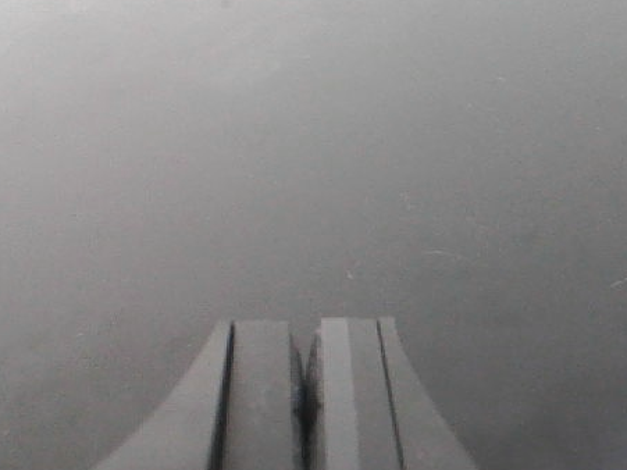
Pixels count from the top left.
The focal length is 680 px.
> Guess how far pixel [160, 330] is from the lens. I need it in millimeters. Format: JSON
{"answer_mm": 293}
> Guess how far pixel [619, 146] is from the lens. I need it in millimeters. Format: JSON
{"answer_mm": 314}
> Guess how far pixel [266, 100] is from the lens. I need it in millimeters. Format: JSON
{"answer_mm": 415}
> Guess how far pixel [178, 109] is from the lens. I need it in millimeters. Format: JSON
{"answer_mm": 432}
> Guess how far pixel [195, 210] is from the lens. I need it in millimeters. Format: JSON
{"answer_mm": 349}
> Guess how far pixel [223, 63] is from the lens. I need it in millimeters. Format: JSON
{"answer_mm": 465}
